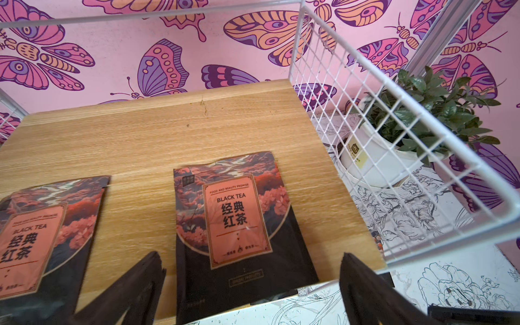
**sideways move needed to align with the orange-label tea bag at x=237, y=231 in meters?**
left 0.009

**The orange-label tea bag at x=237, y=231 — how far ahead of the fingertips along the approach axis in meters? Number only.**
0.019

